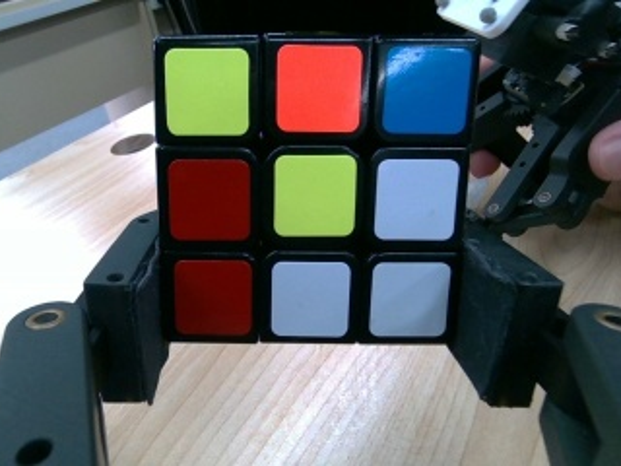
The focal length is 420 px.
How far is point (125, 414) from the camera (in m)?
0.194
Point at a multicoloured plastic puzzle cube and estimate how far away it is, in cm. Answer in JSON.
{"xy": [315, 123], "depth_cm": 7.9}
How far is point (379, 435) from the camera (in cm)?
16.7
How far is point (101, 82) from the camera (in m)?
1.687
